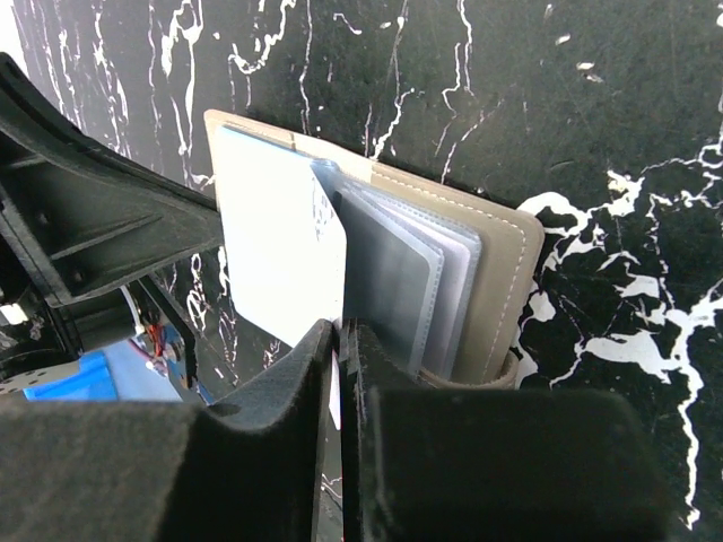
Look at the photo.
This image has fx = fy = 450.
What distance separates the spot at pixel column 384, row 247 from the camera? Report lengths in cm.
14.1 cm
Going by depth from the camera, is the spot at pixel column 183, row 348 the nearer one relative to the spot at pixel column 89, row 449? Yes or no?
no
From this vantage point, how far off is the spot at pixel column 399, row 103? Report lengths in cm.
13.3 cm
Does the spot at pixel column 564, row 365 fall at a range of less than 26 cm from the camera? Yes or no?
yes
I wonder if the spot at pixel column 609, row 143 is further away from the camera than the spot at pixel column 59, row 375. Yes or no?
no
